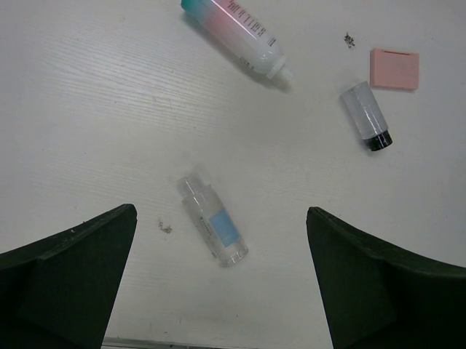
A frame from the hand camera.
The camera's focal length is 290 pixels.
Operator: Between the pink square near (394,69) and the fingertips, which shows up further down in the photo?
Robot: The fingertips are further down in the photo.
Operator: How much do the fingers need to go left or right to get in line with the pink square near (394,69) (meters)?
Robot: In the left-right direction, the pink square near (394,69) is displaced from the claw by 0.240 meters right.
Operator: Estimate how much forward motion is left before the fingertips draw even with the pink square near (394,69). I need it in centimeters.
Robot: Along the gripper's pointing direction, the pink square near (394,69) lies ahead of the fingertips by 29.8 centimeters.
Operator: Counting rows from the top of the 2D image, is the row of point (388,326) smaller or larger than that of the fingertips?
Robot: The row number is larger for point (388,326).
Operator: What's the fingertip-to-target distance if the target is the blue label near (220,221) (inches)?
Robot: The blue label near (220,221) is located 6.9 inches from the end effector's fingertips.
